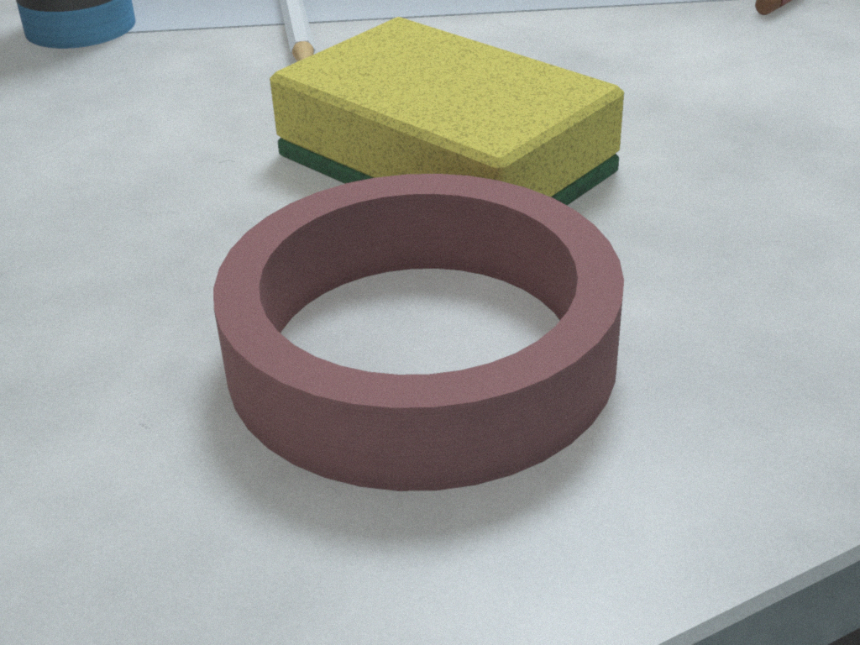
Q1. How far is the point at (519, 266) located from the sponge @ (446, 112)? Measure in centimeters. Reply in plain English.
A1. Measured in 3D, the distance from the point at (519, 266) to the sponge @ (446, 112) is 6 centimeters.

Q2. Range to the point at (519, 266)? Measure in centimeters. Reply in plain English.
A2. Along the camera's viewing axis, the point at (519, 266) is 31 centimeters out.

Q3. How big is the depth gap between the point at (207, 86) and the sponge @ (446, 112)? Measure in centimeters. Reply in plain English.
A3. The point at (207, 86) is more remote from the camera than the sponge @ (446, 112) by 9 centimeters.

Q4. Between the point at (207, 86) and the point at (263, 23), what's the distance? Measure in centimeters. Reply in plain English.
A4. The vector from the point at (207, 86) to the point at (263, 23) has a length of 6 centimeters.

